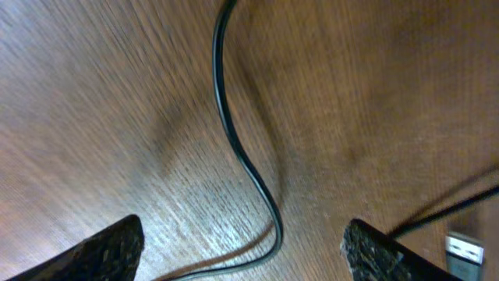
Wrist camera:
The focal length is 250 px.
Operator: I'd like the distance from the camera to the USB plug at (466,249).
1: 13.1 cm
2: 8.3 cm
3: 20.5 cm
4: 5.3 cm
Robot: 1
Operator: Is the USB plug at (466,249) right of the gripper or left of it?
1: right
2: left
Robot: 1
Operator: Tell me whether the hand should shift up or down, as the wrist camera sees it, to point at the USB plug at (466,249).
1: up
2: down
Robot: 2
